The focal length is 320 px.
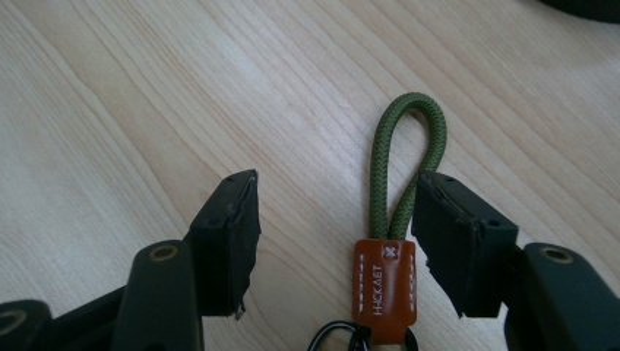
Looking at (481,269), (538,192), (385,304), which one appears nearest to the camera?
(481,269)

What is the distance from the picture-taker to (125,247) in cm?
13.5

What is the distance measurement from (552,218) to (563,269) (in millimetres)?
96

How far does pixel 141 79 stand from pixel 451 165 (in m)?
0.149

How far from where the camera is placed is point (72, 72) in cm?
15.0

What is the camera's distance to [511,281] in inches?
2.68

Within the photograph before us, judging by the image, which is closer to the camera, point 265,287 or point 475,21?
point 265,287

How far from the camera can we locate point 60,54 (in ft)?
0.498

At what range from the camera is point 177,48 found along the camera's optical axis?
0.500 ft

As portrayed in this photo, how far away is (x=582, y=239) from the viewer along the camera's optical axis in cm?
13.6

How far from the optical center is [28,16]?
15.6 cm

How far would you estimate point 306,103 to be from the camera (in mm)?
147

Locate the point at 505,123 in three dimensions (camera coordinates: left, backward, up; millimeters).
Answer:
(-90, -145, 24)

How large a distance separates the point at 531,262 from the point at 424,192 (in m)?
0.033

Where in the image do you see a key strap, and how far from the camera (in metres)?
(398, 212), 0.132 metres

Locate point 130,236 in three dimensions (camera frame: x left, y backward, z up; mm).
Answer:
(77, -136, -26)

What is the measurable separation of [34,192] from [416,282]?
0.168 metres
